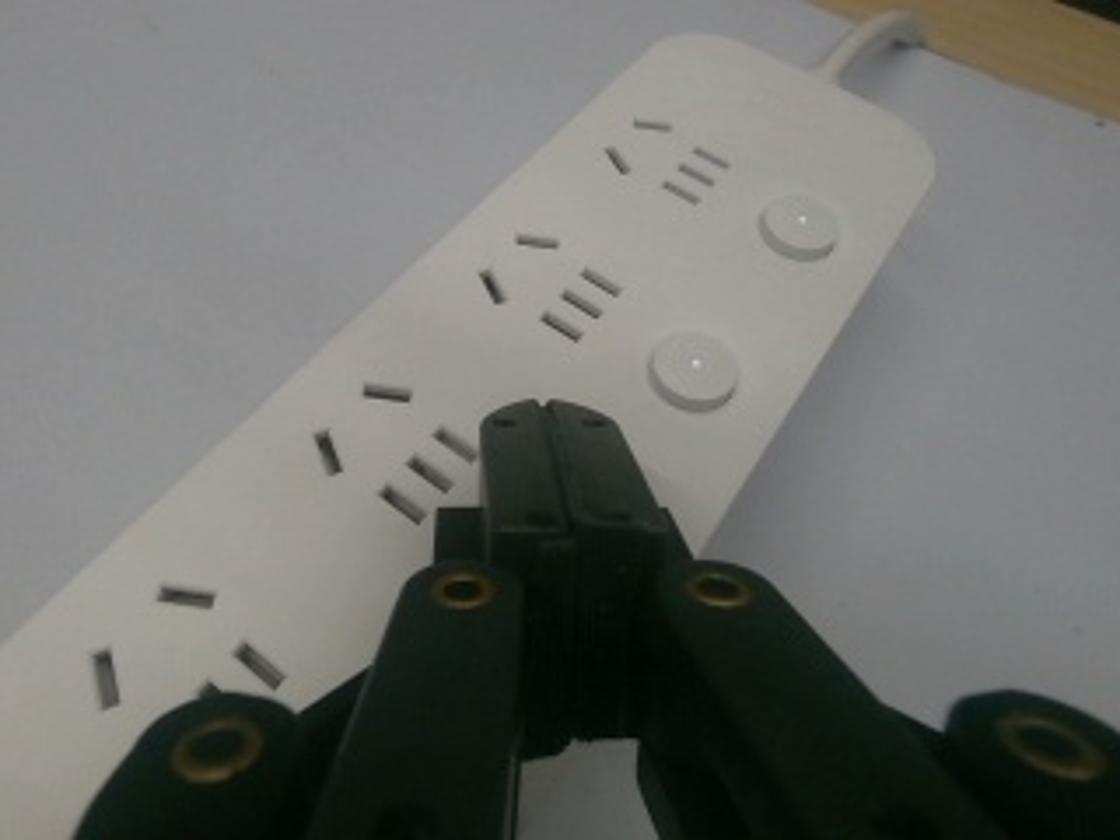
(1) Judging by the image, how wide do you think the round button at 691,362 is (centimetres)?
Solution: Approx. 1.4 cm
(2) How far is the power strip at 642,288 away from the round button at 691,362 (centimetres)?
Solution: Approx. 1.8 cm
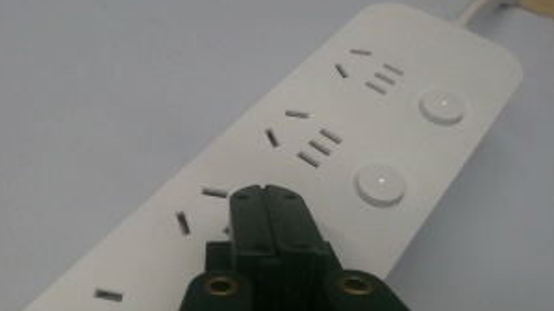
(3) How far is the round button at 380,180 away from the power strip at 362,134 (centimetres)?
Solution: Approx. 2.0 cm
